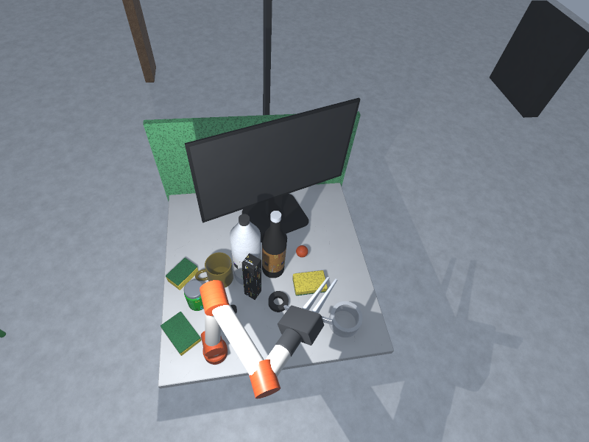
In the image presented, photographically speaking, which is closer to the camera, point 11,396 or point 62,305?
point 11,396

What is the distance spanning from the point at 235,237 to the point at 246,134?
0.284 meters

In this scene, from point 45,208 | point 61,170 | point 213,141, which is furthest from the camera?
point 61,170

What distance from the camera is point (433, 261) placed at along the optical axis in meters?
2.159

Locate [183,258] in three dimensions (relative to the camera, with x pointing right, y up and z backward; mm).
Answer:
(-381, -128, -1222)

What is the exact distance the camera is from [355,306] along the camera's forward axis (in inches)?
43.76

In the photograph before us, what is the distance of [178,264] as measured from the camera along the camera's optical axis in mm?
1163

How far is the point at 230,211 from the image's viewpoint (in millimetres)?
1188

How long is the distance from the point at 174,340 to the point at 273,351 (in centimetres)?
42.0

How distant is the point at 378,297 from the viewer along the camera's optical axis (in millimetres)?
1985

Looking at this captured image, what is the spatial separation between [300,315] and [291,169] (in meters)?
0.534

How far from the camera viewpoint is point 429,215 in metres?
2.374

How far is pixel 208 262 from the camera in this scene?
1144 mm

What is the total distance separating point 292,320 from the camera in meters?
0.800

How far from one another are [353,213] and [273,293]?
1.304 m

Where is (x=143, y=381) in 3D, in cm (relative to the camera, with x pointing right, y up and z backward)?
(-69.5, -74.3, -164.2)
